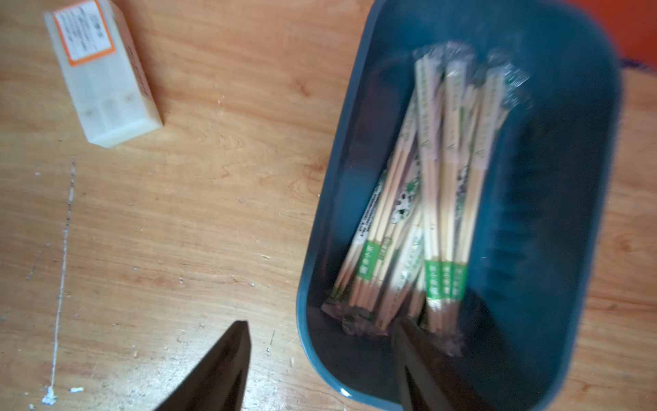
Question: Tell me the distance from the viewpoint to the paired disposable chopsticks seen at (433, 199).
(A) 130 millimetres
(B) 62 millimetres
(C) 90 millimetres
(D) 189 millimetres
Answer: D

Question: Tell me the distance from the viewpoint to the point at (151, 173).
(A) 122 millimetres
(B) 190 millimetres
(C) 78 millimetres
(D) 50 millimetres
Answer: B

Question: Tell me the distance from the viewpoint to the point at (533, 107).
(A) 288 millimetres
(B) 199 millimetres
Answer: B

Question: Tell me the distance from the viewpoint to the point at (74, 360).
(A) 182 millimetres
(B) 89 millimetres
Answer: A

Question: Tell me the distance from the viewpoint to the point at (242, 246).
(A) 191 millimetres
(B) 342 millimetres
Answer: A

Question: Tell me the distance from the viewpoint to the point at (381, 320).
(A) 187 millimetres
(B) 714 millimetres
(C) 365 millimetres
Answer: A

